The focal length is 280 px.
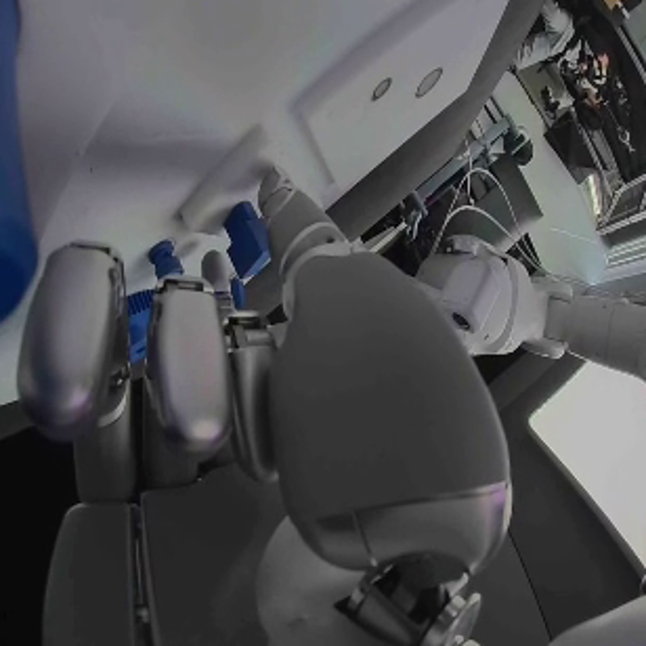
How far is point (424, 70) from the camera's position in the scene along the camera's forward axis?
0.131m

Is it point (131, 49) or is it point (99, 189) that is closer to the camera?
point (131, 49)

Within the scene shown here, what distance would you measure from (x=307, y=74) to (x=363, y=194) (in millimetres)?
253

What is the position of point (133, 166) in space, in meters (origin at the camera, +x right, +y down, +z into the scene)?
(-0.059, -0.039, 0.069)

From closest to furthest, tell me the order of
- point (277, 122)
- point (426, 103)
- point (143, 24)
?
point (143, 24), point (277, 122), point (426, 103)

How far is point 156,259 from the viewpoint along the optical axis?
0.396ft

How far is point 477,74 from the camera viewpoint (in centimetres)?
22.4

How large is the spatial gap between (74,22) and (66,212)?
0.051 metres

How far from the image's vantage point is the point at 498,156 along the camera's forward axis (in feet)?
4.140

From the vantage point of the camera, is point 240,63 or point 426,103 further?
point 426,103

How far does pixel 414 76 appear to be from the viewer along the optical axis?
5.15 inches

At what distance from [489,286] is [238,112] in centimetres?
25.4

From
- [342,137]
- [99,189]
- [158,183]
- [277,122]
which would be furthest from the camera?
[342,137]

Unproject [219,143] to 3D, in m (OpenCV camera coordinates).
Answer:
(-0.039, -0.055, 0.094)

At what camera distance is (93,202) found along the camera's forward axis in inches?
2.56

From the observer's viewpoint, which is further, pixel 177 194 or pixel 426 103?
pixel 426 103

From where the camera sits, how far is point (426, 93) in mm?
160

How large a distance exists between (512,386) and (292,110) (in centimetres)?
306.3

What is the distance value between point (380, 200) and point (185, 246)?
1.197 ft

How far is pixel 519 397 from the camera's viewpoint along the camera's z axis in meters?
2.328

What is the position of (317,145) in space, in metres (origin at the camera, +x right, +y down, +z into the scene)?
(-0.001, -0.076, 0.139)

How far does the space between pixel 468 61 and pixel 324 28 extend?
158 mm

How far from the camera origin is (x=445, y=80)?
0.164 m
